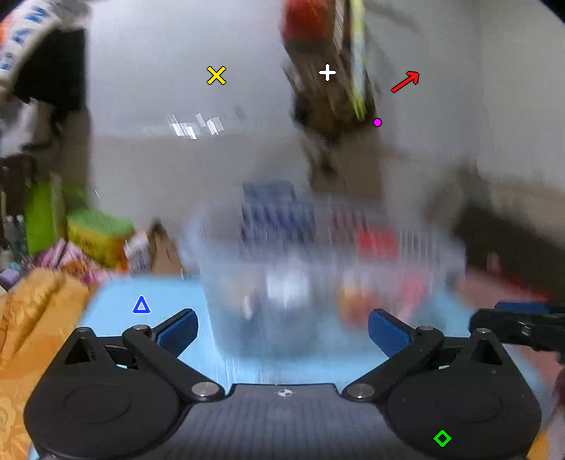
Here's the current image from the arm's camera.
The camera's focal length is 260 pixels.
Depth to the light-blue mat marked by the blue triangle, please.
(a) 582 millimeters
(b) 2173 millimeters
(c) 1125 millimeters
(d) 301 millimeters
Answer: d
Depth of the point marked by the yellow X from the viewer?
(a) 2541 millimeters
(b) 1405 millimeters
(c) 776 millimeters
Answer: c
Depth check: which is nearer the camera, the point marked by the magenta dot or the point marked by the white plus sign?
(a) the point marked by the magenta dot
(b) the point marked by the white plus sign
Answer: b
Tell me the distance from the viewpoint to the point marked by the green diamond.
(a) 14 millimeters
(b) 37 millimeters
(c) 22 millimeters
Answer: b
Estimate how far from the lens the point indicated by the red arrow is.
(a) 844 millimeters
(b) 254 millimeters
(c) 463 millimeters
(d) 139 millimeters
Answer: a
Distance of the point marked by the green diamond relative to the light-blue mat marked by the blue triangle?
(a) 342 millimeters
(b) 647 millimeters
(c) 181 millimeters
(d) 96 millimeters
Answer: a
